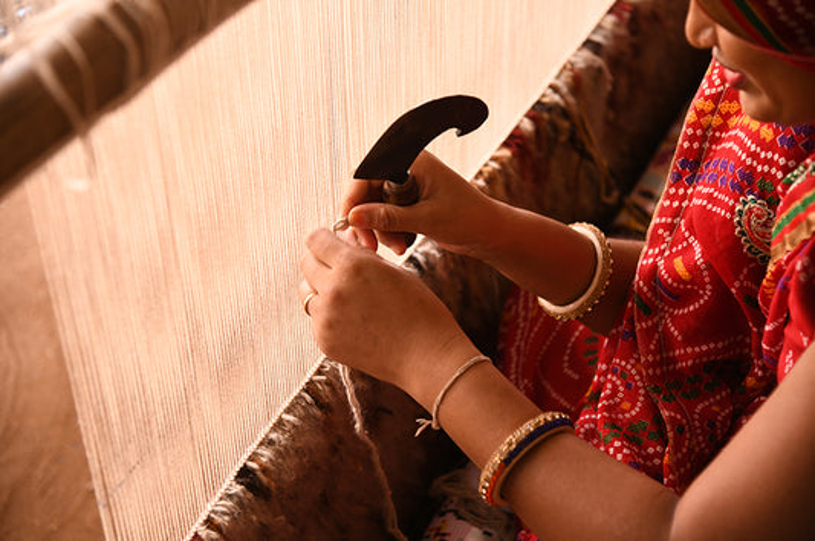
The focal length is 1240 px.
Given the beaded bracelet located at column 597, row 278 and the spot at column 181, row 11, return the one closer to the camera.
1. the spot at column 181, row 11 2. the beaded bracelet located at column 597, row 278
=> 1. the spot at column 181, row 11
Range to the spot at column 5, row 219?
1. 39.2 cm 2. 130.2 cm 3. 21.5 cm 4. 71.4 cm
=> 4. 71.4 cm
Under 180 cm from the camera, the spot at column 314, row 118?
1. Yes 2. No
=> 1. Yes
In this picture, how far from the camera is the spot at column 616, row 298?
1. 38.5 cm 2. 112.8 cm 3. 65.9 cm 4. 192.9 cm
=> 2. 112.8 cm
